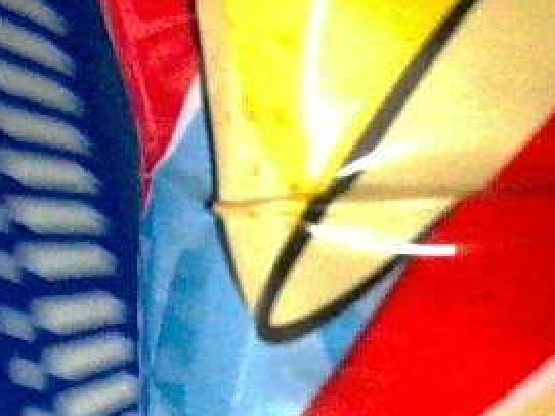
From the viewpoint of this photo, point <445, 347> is 0.06m away.
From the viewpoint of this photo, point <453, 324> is 0.06m away.
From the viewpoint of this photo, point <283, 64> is 0.07m away.
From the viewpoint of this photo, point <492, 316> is 0.06m away.
